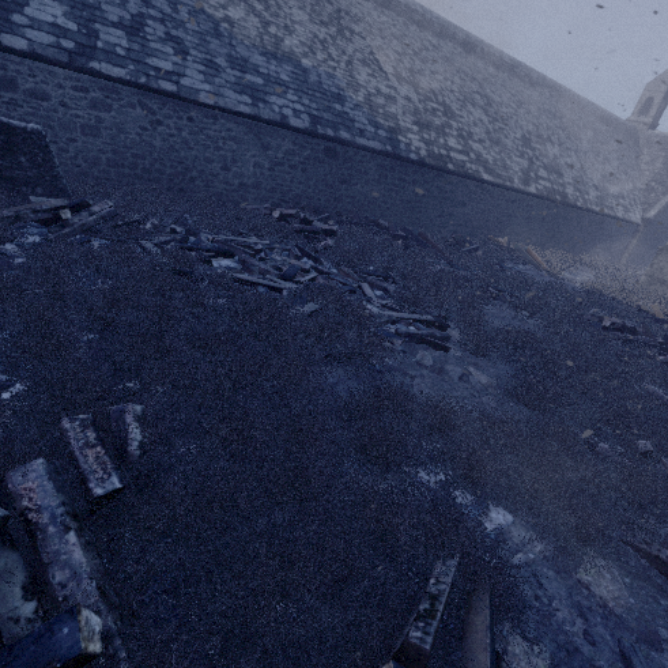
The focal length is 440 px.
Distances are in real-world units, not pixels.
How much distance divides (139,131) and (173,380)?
31.7 feet

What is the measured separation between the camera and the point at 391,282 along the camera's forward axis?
10.7 metres

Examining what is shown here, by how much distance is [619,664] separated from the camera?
3.25 meters

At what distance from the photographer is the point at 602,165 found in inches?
1028

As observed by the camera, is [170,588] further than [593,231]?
No

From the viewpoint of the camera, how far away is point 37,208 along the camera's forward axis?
799 centimetres

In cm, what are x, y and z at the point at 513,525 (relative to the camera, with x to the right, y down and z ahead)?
(184, 196, 433)

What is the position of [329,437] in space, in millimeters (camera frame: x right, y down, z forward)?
(-31, 1067, 4469)

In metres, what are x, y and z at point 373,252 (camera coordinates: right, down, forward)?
(1.17, -2.34, 12.55)

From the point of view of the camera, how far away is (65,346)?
4.89 meters

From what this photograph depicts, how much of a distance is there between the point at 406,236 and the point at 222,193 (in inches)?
236

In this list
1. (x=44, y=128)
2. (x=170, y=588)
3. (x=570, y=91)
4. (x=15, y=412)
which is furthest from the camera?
(x=570, y=91)

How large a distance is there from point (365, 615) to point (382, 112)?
16480mm

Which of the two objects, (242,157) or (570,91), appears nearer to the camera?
(242,157)

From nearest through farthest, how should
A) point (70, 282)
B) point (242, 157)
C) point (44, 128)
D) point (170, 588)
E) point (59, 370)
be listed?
point (170, 588), point (59, 370), point (70, 282), point (44, 128), point (242, 157)

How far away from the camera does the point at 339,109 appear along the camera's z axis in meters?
14.6

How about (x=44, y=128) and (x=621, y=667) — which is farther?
(x=44, y=128)

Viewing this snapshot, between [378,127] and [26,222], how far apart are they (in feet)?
37.6

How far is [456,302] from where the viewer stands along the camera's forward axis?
10.3m

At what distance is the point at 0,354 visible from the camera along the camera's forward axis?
4.46 meters

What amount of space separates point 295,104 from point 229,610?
14023mm

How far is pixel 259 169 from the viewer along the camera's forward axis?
1358 centimetres

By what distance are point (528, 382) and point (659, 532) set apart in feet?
8.27
